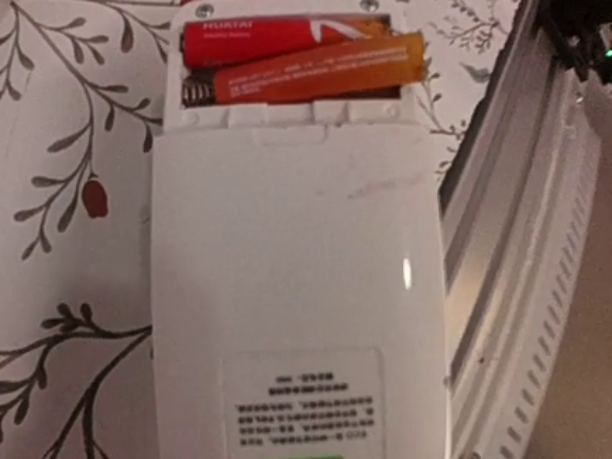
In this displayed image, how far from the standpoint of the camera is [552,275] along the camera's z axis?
258 millimetres

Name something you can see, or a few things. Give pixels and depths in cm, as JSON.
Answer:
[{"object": "white remote control", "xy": [299, 327], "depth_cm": 8.3}]

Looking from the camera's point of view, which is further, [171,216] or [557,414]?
[557,414]

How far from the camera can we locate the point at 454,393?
0.195 metres

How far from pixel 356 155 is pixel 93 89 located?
0.270ft

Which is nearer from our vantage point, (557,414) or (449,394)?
(449,394)

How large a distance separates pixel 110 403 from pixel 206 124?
0.257 ft

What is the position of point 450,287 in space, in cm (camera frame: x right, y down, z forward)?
(6.3, 2.5, 20.1)

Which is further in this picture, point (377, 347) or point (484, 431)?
point (484, 431)

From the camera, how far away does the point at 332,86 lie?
9.3 centimetres

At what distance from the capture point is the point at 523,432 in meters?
0.225

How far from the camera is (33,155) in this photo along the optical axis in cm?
11.3

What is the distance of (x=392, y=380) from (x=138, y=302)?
2.97 inches

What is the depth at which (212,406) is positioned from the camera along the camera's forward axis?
0.080 meters

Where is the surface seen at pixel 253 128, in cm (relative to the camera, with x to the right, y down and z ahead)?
(-1.0, -1.9, 9.0)

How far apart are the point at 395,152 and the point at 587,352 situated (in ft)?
0.910

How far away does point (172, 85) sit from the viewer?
0.310 ft

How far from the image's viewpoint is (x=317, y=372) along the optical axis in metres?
0.081
